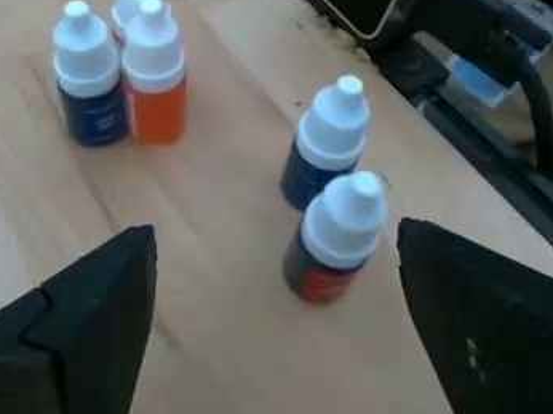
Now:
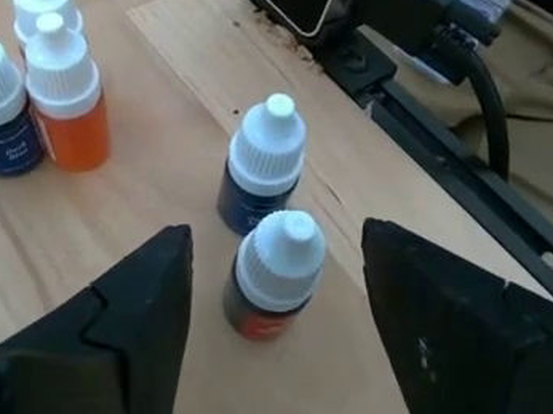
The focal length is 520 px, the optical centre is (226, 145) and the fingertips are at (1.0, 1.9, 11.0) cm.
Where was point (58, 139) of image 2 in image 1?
[143, 113]
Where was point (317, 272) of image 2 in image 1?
[378, 230]
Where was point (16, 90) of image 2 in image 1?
[113, 66]
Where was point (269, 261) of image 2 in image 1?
[338, 216]
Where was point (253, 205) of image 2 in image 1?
[316, 179]
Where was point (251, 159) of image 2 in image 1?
[319, 133]
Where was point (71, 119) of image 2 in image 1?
[157, 93]
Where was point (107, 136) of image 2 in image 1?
[184, 115]
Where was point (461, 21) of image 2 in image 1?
[514, 28]
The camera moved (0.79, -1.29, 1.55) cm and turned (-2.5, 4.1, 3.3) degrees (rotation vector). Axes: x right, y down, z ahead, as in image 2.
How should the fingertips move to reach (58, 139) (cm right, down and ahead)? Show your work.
Same point in image 1: (143, 113)
Lens distortion: small
Without the rotation = (143, 113) rotated by (2.5, -4.1, -3.3) degrees = (102, 96)
Parallax in x = 102 - 58 = 44 px
Pixels from centre = 102 - 226 = -124 px
Depth = (focal length * move right - pixels from centre * move ahead) / parallax = (520 * 0.79 - (-124) * 1.55) / 44 = (410.8 - (-192.2)) / 44 = 603 / 44 = 13.7 cm
Right of the camera = (x - centre x) * depth / focal length = (58 - 226) * 13.7 / 520 = -4.4 cm
Down from the camera = (y - centre y) * depth / focal length = (139 - 145) * 13.7 / 520 = -0.2 cm
From the fingertips = (right, down, depth) - fingertips = (-4.4, -0.2, 13.7) - (1.0, 1.9, 11.0) = (-5.4, -2.1, 2.7) cm
Between the fingers? no
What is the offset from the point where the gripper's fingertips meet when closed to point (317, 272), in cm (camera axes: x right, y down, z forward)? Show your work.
Same point in image 1: (378, 230)
Lens distortion: small
Without the rotation = (378, 230) rotated by (2.5, -4.1, -3.3) degrees = (341, 198)
Parallax in y = 198 - 272 = -74 px
Pixels from centre = 198 - 145 = 53 px
Depth = (focal length * move down - pixels from centre * move ahead) / parallax = (520 * (-1.29) - 53 * 1.55) / (-74) = (-670.8 - 82.15) / (-74) = -752.95 / (-74) = 10.2 cm
Right of the camera = (x - centre x) * depth / focal length = (317 - 226) * 10.2 / 520 = 1.8 cm
Down from the camera = (y - centre y) * depth / focal length = (272 - 145) * 10.2 / 520 = 2.5 cm
From the fingertips = (right, down, depth) - fingertips = (1.8, 2.5, 10.2) - (1.0, 1.9, 11.0) = (0.8, 0.6, -0.8) cm
Between the fingers? yes
